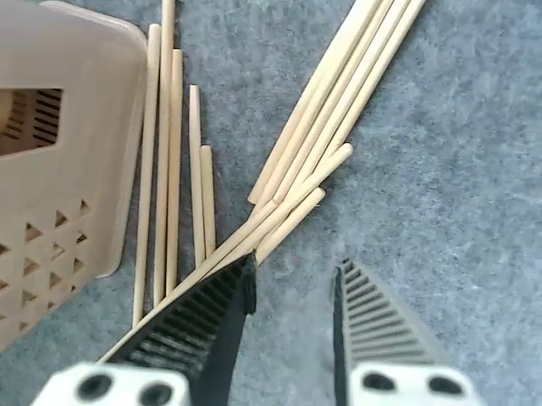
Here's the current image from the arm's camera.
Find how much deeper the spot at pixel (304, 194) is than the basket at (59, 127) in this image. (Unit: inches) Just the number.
1.3
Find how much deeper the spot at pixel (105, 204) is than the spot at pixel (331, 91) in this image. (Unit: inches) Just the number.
1.2
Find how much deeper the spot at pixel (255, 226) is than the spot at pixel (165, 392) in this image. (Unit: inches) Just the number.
4.6
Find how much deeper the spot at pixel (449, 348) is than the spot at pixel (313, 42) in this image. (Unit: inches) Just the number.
1.0
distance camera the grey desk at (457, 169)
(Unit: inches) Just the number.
6.6
